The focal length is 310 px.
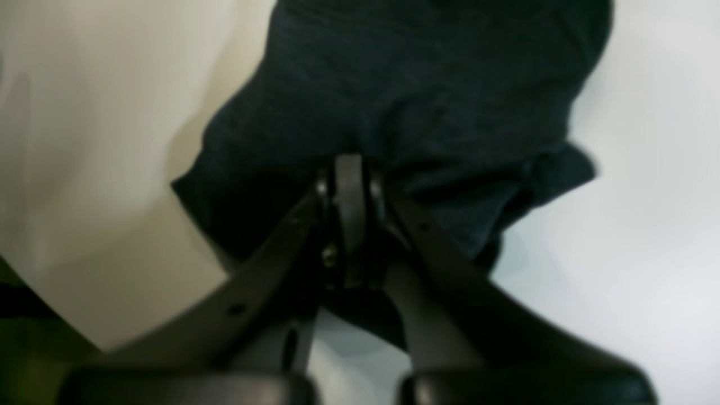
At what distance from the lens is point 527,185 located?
146 millimetres

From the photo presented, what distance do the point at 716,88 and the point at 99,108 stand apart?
1.125ft

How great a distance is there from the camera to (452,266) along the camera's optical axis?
6.9 cm

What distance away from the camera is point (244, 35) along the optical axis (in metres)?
0.183

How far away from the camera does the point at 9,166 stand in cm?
17.8

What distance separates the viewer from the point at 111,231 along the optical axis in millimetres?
167

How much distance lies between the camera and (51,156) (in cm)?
17.8

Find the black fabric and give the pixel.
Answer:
(416, 96)

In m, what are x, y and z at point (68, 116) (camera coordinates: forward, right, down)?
(0.181, -0.174, -0.051)

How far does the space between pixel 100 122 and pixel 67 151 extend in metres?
0.025

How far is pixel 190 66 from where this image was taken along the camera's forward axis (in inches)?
7.15

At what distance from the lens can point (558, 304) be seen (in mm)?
145

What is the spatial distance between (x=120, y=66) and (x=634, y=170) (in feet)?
0.960

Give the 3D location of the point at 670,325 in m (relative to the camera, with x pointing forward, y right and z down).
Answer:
(0.139, 0.142, 0.056)

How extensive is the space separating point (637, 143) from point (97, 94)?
30.3cm
